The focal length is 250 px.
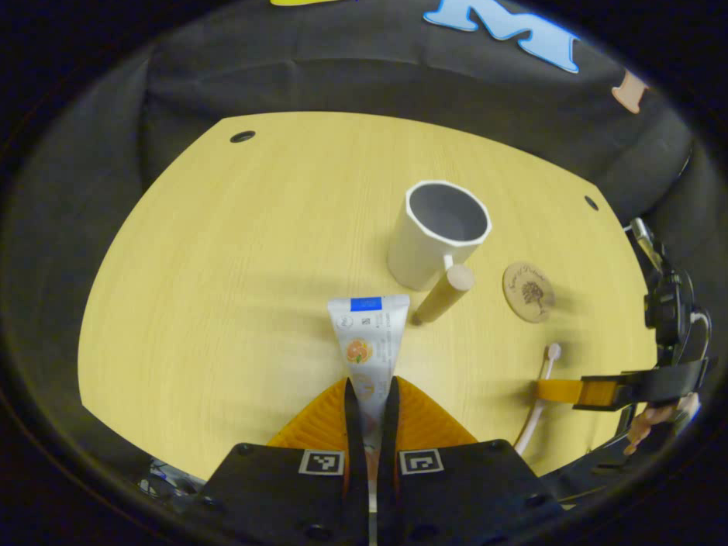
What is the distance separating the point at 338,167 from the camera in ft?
1.18

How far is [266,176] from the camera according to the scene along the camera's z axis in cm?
33.9

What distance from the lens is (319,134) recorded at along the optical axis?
413 mm

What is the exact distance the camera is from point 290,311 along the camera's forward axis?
9.51 inches

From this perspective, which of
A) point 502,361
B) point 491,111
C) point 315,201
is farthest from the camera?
point 491,111

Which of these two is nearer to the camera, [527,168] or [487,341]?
[487,341]

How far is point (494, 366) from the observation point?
0.743 feet

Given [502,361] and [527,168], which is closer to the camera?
[502,361]

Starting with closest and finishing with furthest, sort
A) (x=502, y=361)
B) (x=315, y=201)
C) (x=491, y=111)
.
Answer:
(x=502, y=361)
(x=315, y=201)
(x=491, y=111)

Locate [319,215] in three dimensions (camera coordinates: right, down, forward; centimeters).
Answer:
(-5.7, -8.3, 30.6)

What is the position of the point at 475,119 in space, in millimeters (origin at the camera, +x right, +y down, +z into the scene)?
(294, -470, 488)

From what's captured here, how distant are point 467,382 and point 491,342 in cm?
6.0

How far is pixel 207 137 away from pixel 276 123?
17.9cm

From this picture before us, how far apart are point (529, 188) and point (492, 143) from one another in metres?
0.20

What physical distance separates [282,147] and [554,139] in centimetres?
72.6

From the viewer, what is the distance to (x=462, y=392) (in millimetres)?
211

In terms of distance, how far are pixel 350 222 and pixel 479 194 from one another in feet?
0.77

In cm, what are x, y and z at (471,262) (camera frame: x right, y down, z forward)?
(13.8, -1.6, 29.3)

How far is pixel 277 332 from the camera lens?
23.0 centimetres

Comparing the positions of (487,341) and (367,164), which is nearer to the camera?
(487,341)

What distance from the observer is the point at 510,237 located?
326 millimetres

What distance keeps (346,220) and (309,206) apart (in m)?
0.06

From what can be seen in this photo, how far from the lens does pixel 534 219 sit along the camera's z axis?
0.36 metres
